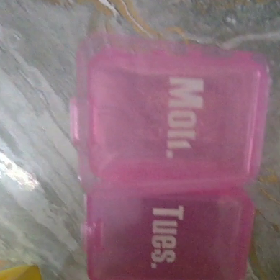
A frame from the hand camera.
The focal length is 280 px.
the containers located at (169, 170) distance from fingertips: 40 mm
